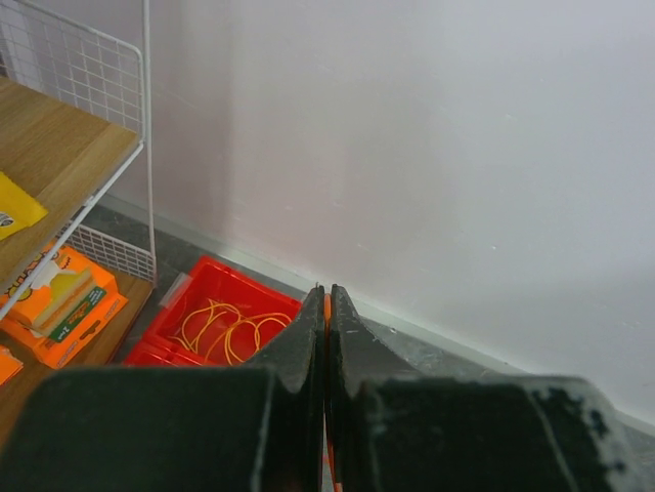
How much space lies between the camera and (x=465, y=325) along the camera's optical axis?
2.023 feet

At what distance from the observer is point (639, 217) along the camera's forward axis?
40.9 centimetres

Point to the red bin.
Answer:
[169,338]

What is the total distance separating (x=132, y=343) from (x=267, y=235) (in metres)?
0.22

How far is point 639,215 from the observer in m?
0.41

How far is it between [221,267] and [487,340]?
42.6cm

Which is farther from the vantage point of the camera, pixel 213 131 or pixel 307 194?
pixel 307 194

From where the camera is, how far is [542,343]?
0.61 metres

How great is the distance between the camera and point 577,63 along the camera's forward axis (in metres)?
0.32

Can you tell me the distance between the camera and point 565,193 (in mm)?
410

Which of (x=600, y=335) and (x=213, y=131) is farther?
(x=600, y=335)

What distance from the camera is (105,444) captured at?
3.0 cm

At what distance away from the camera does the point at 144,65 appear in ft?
0.92

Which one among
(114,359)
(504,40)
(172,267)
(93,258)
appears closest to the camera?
(504,40)

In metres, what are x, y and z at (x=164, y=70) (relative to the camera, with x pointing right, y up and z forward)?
(-0.175, 0.182, 0.411)

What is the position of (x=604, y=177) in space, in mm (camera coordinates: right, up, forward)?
(263, 67, 387)

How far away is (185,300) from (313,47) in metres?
0.30

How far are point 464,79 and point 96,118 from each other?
30.6 centimetres
